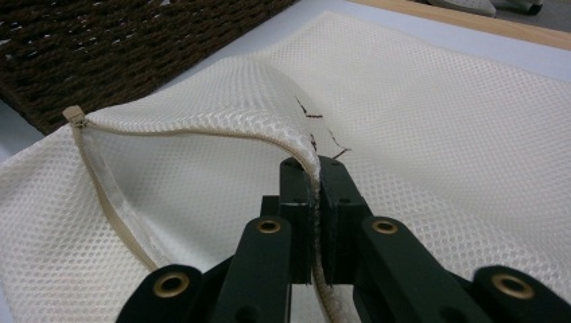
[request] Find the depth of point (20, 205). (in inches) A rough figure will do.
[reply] Measured from the camera, point (20, 205) is 6 inches away.
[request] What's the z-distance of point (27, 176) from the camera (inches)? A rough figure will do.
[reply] Point (27, 176) appears at a camera distance of 6 inches.
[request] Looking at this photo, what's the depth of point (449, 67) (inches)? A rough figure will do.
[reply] The scene depth at point (449, 67) is 10 inches.
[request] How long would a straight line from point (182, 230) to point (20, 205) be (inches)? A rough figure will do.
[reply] The vector from point (182, 230) to point (20, 205) has a length of 3 inches.
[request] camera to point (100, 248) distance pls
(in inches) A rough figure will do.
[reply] In this image, the depth of point (100, 248) is roughly 6 inches.
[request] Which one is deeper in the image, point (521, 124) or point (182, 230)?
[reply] Between point (182, 230) and point (521, 124), the one lying at greater depth is point (521, 124).
